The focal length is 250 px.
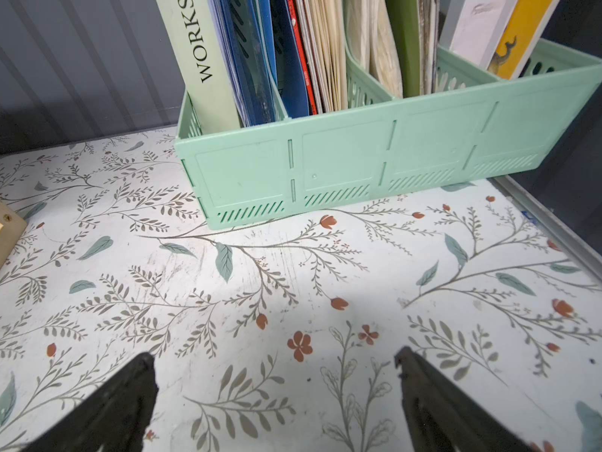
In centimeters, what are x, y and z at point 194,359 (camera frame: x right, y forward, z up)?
(-7.5, 17.3, -8.7)

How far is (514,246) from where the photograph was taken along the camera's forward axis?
229 mm

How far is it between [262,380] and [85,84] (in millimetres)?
466

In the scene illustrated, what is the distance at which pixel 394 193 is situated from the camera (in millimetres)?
267

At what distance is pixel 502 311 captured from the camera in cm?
19.4

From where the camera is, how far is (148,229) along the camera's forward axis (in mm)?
249

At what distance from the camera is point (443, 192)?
27.2cm

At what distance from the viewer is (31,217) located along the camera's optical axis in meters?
0.261

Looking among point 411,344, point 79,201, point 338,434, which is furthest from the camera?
point 79,201

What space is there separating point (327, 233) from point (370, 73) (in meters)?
0.153

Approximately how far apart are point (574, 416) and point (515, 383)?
0.026 meters

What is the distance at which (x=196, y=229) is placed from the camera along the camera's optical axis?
24.9 cm

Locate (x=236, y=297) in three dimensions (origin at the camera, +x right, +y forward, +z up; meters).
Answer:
(-0.053, 0.202, -0.054)

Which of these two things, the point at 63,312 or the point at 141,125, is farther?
the point at 141,125

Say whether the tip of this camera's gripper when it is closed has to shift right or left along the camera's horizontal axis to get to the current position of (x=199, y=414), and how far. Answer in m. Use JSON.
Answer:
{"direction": "left", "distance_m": 0.056}

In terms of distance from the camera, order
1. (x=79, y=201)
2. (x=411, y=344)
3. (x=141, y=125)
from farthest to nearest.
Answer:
(x=141, y=125), (x=79, y=201), (x=411, y=344)

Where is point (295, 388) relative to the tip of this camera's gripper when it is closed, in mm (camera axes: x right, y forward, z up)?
(3, 67, -47)

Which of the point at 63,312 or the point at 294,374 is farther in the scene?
the point at 63,312

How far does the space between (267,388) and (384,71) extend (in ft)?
0.889

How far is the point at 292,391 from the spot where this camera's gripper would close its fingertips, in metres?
0.082

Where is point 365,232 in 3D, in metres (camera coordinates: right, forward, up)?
(0.059, 0.242, -0.005)

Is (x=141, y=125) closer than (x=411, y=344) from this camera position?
No

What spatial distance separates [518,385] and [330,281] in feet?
0.411

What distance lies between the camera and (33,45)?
1.029 feet

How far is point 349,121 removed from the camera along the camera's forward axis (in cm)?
20.0

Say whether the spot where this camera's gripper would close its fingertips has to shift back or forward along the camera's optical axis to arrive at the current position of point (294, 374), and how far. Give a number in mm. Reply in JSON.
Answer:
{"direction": "forward", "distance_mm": 72}

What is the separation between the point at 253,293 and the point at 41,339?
0.163 m
